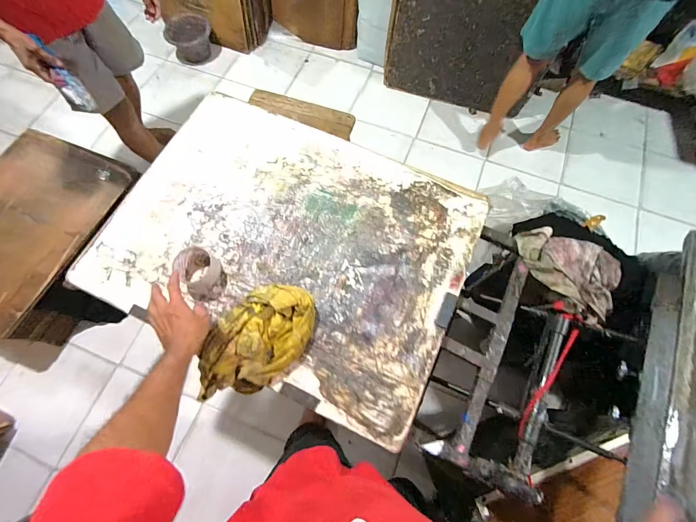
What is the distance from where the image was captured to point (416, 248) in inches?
28.80

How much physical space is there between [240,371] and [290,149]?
0.54 meters

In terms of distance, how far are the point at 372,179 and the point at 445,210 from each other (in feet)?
0.63

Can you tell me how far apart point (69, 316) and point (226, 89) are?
1.47m

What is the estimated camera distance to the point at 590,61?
1.30 m

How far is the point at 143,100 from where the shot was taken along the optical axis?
193.7 centimetres

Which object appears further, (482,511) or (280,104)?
(280,104)

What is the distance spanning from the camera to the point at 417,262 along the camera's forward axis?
720 millimetres

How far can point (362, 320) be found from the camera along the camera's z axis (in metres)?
0.68

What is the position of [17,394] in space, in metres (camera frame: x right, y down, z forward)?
(-1.347, 0.544, 1.307)

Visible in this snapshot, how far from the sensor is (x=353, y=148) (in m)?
0.83

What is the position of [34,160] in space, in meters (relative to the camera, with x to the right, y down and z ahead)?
(-1.380, -0.444, 1.411)

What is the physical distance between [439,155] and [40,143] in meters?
1.91

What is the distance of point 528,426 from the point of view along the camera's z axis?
0.60 metres

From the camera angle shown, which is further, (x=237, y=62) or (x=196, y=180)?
(x=237, y=62)

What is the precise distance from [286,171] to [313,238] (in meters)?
0.20

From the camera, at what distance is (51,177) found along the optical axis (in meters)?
1.39

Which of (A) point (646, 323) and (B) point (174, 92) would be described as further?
(B) point (174, 92)

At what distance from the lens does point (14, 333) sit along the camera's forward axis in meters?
1.23

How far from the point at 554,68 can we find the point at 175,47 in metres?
2.07

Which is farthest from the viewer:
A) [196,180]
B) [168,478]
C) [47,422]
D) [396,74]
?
[396,74]

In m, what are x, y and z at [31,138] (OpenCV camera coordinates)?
(-1.457, -0.563, 1.475)

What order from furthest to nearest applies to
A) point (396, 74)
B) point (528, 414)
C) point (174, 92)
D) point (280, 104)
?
1. point (174, 92)
2. point (396, 74)
3. point (280, 104)
4. point (528, 414)
